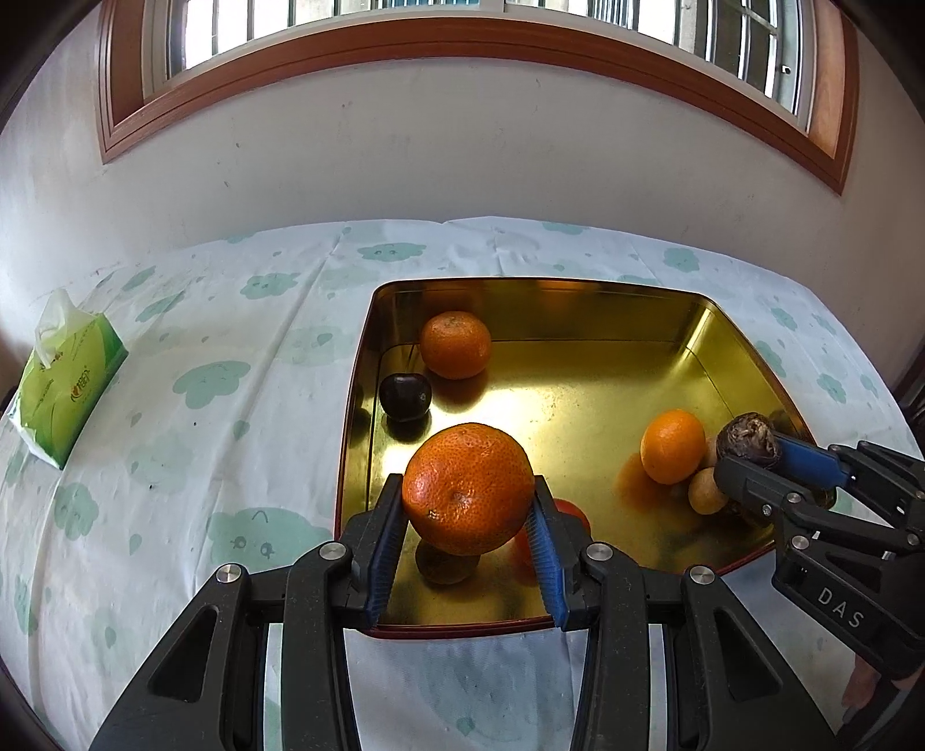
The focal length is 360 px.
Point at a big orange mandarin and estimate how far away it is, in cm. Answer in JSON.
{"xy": [467, 486], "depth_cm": 9.6}
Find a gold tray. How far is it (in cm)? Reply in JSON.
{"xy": [589, 361], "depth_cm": 22.8}
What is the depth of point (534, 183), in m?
0.458
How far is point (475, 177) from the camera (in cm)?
45.4
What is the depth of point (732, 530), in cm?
14.4
